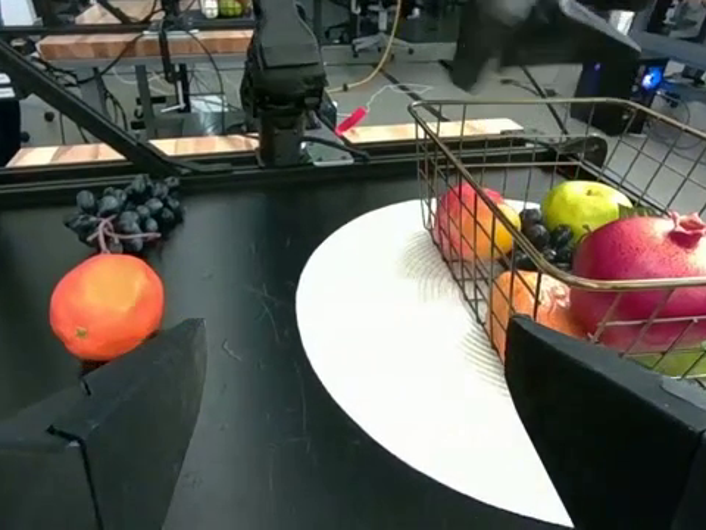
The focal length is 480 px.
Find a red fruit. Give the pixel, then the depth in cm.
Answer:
[647, 255], 25.7 cm

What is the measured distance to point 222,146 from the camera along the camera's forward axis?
2.096 feet

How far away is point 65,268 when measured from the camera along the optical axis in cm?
41.0

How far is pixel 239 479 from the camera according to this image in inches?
10.29

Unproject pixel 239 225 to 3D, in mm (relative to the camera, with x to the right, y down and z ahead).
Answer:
(-117, -40, 483)

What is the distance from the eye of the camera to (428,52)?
4513 mm

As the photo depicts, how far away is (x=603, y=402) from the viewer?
3.01 inches

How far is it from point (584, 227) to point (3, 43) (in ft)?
1.800

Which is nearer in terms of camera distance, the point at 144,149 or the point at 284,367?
the point at 284,367

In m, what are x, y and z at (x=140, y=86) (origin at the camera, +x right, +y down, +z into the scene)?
(-1.040, -0.874, 2.250)

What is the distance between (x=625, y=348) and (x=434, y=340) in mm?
125

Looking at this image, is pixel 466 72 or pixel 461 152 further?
pixel 461 152

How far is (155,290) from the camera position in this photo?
32.3cm

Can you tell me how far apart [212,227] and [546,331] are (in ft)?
1.396

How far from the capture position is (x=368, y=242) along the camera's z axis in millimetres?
464

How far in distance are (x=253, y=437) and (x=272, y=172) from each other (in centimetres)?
34.8

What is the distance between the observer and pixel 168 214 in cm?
46.8

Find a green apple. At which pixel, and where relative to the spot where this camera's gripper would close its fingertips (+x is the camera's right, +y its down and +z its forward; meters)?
(583, 202), offset (0.191, -0.071, 0.305)
